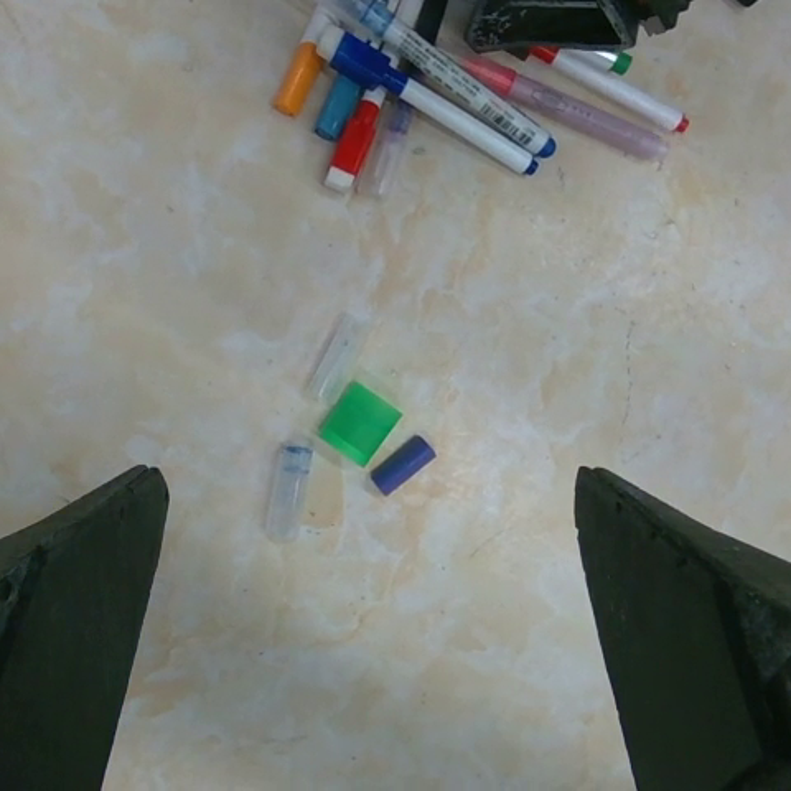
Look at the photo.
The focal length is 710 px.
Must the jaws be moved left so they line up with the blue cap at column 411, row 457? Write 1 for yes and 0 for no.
0
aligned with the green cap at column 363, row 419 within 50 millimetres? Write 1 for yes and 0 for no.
0
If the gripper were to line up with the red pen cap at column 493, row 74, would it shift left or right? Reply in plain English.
My answer: right.
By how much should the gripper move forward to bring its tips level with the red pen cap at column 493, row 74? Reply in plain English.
236 millimetres in the pointing direction.
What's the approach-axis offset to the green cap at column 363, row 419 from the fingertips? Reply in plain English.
I'd say 114 millimetres.
